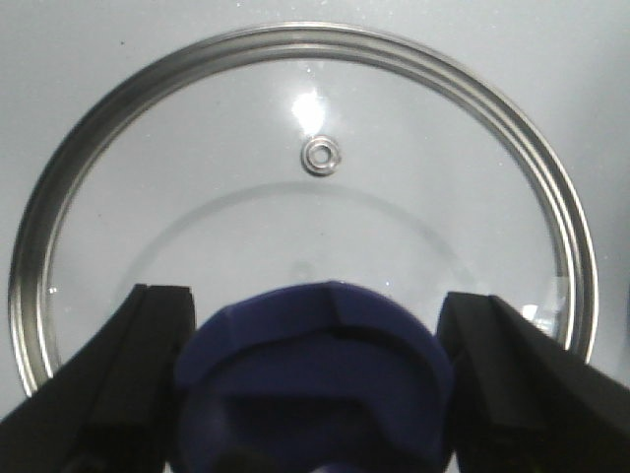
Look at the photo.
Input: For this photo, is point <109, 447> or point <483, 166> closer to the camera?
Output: The nearer to the camera, of point <109, 447> and point <483, 166>, is point <109, 447>.
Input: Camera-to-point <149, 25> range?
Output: The distance between the lens and point <149, 25> is 8.0 inches.
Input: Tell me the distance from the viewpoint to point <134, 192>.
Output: Seen from the camera, point <134, 192> lies at a depth of 8.2 inches.
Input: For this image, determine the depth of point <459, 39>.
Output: The distance from the camera to point <459, 39> is 8.1 inches.
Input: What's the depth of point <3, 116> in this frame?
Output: The camera is separated from point <3, 116> by 8.1 inches.
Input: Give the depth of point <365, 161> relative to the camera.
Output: Relative to the camera, point <365, 161> sits at a depth of 8.2 inches.
